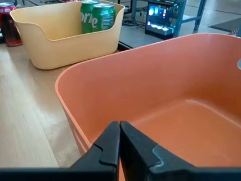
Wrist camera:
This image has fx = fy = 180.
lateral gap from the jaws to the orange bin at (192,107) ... Right by 15.0 cm.
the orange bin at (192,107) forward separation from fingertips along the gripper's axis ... 20.1 cm.
